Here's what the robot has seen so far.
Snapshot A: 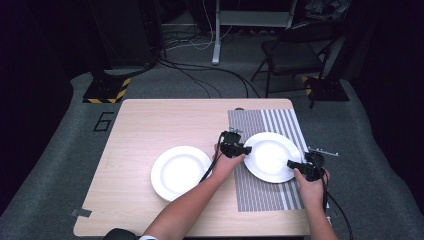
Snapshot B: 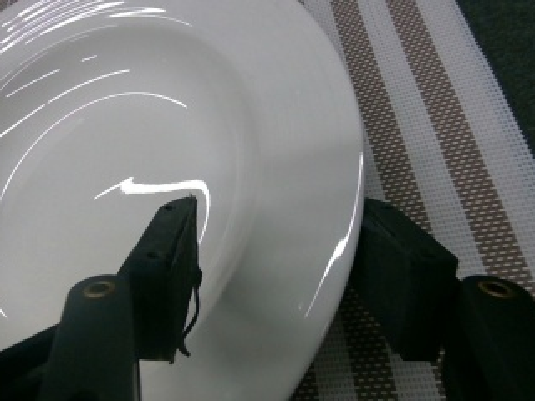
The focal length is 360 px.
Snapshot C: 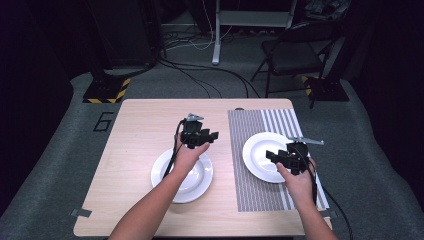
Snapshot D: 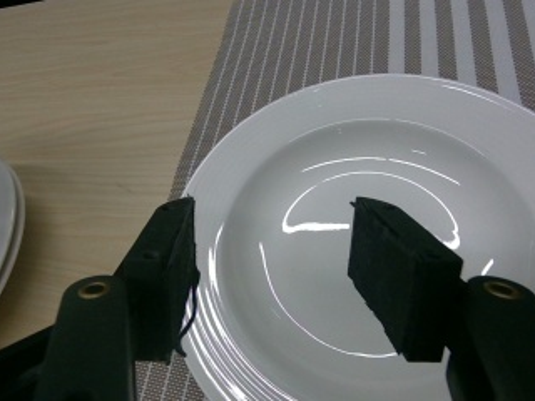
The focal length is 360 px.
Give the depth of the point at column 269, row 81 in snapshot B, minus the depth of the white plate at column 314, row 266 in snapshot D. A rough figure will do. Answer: -11 centimetres
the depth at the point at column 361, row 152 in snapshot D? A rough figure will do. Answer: 23 centimetres
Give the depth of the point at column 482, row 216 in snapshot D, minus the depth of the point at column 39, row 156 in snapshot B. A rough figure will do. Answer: 3 centimetres
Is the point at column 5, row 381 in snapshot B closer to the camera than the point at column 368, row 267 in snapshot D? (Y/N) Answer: Y
